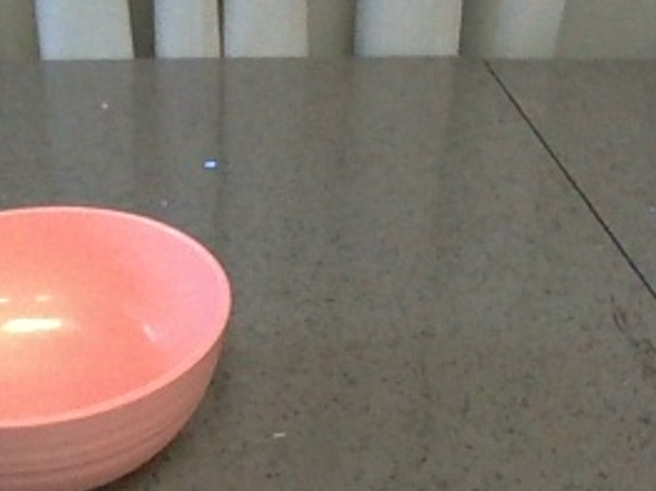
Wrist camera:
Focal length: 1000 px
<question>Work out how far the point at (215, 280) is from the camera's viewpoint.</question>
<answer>33.1 centimeters</answer>
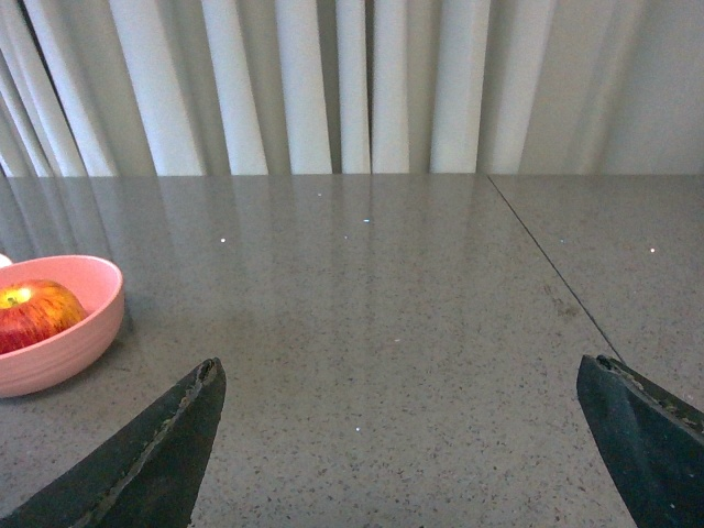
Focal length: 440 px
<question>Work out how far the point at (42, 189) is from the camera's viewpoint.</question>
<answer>66.1 centimeters</answer>
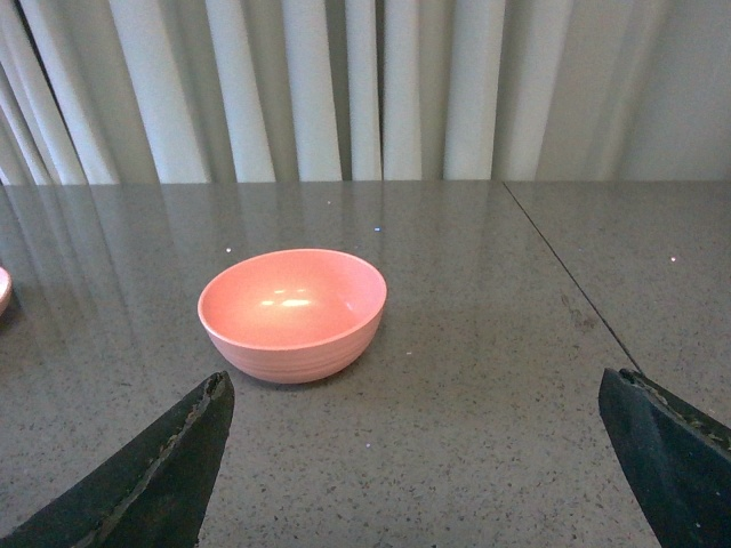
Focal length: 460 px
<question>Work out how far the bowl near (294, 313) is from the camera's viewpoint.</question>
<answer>38.7 centimeters</answer>
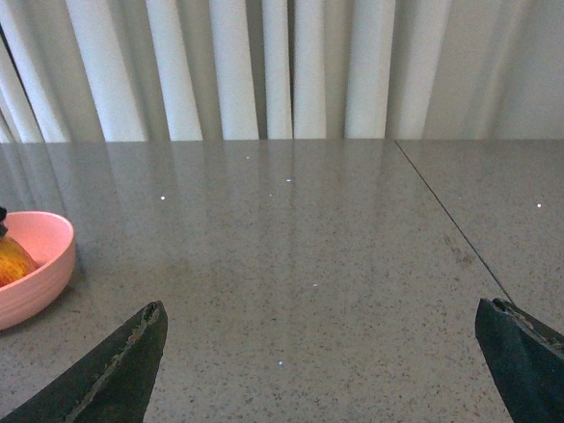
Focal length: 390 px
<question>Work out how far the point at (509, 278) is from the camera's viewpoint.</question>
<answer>35.3 centimeters</answer>
